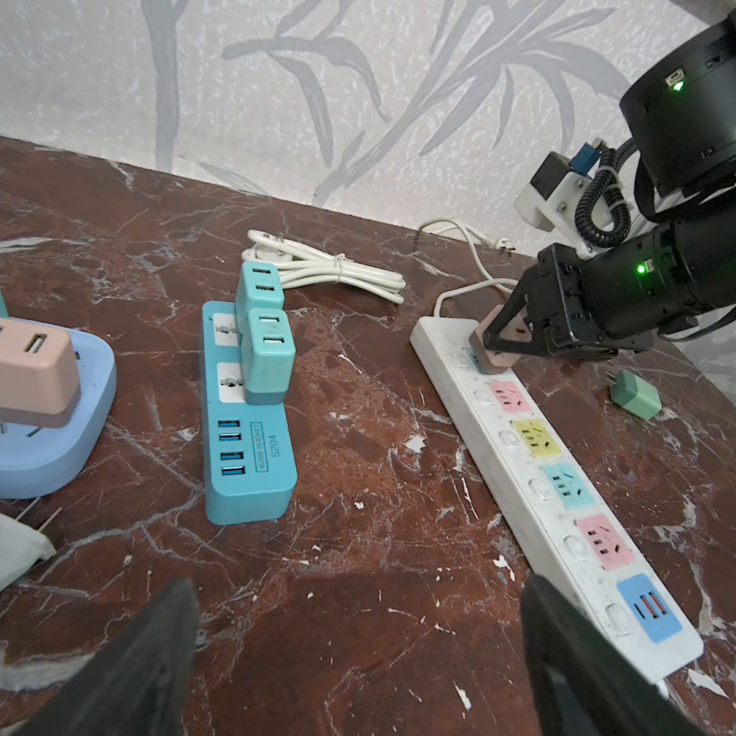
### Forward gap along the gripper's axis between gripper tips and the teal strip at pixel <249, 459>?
0.135 m in the pointing direction.

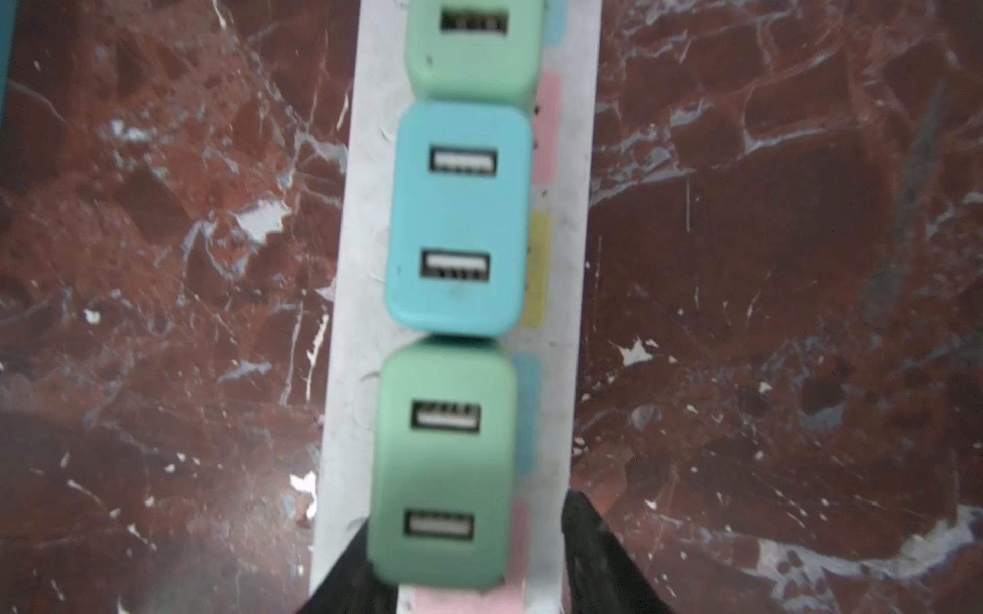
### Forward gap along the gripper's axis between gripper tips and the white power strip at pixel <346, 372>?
0.027 m in the pointing direction.

